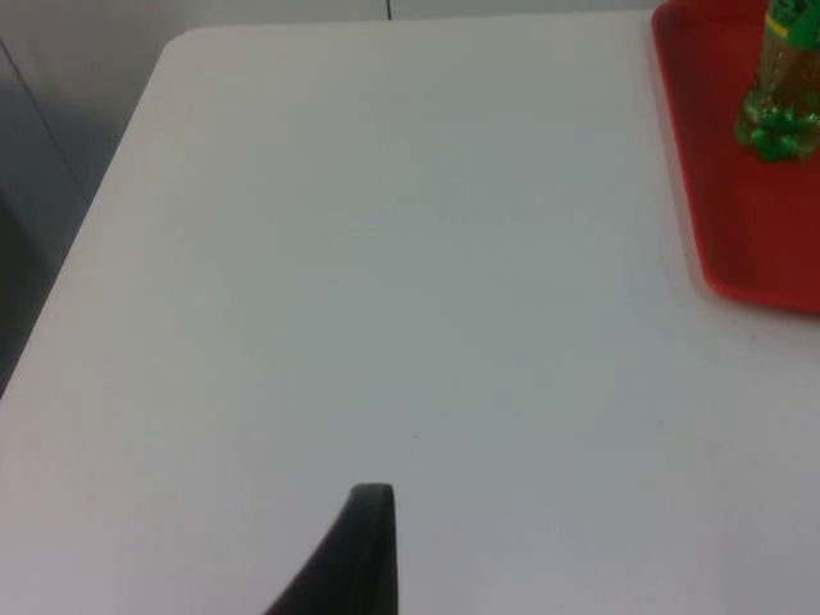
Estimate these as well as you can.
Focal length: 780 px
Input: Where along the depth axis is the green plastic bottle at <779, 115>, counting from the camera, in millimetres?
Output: Roughly 554 millimetres from the viewpoint.
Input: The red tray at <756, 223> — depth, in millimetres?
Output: Estimated at 538 millimetres.
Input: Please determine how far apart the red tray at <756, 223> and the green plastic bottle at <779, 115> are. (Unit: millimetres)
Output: About 82 millimetres apart.
